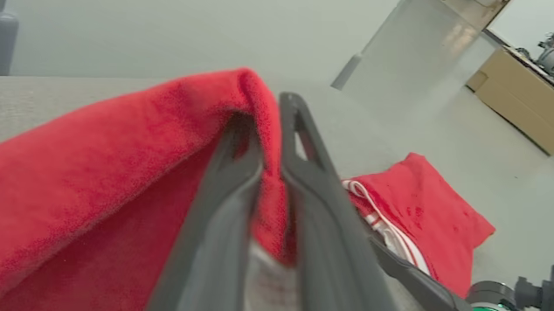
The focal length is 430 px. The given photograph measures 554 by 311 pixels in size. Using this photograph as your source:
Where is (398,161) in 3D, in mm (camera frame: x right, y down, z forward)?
(167, 5, 594)

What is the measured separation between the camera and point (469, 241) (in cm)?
55.4

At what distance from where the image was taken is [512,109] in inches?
117.57

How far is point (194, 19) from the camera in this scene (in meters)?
0.823

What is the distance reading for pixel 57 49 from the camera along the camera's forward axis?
2.324 feet

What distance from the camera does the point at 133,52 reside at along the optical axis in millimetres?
806

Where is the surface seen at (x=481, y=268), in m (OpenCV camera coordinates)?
(0.270, 0.146, 0.598)

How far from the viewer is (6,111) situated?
0.356m

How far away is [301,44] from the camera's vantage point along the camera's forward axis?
1.086m

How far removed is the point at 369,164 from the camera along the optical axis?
601mm

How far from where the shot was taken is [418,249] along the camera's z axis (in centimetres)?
46.2
